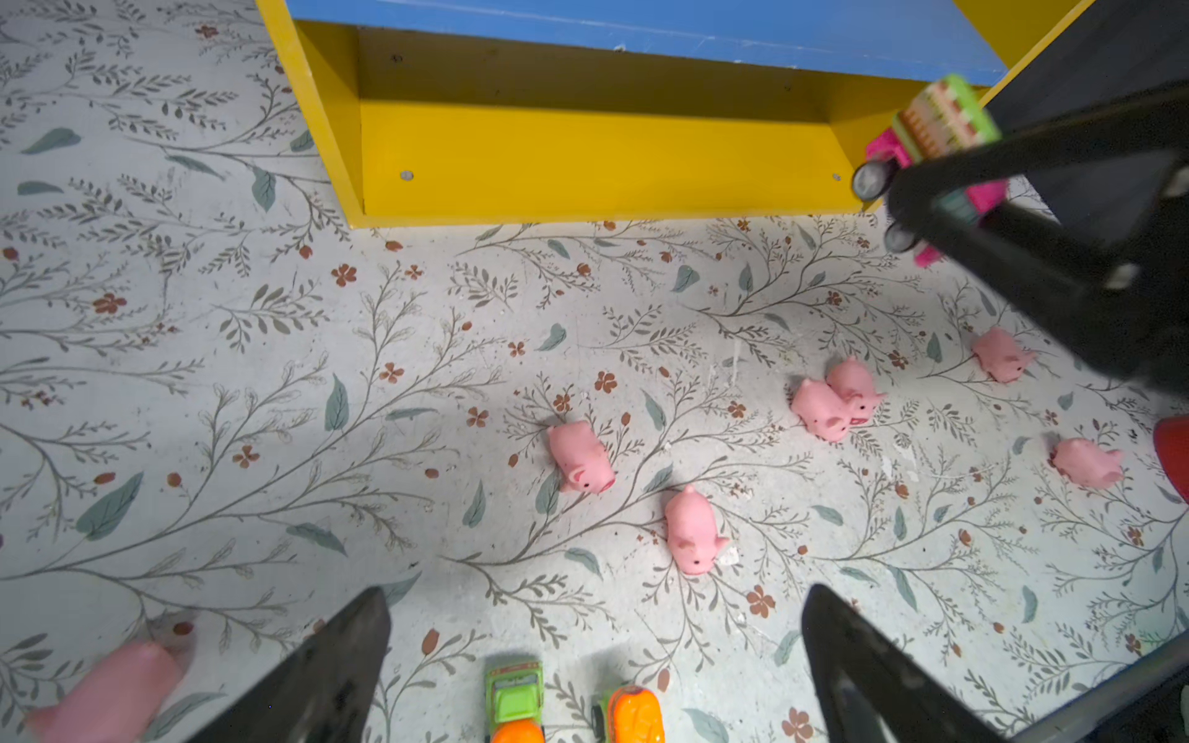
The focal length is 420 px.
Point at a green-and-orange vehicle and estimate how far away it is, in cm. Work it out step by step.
Location: (514, 682)
Edges: (486, 703), (543, 701)
Apparent span = √((543 - 486)² + (703 - 701)²) = 57 px
Physical span ≈ 2.8 cm
Distance = focal length × physical span / apparent span = 420 × 2.8 / 57 = 20.6 cm
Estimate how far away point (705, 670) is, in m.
0.248
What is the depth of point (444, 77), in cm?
36.9
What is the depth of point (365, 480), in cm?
24.7
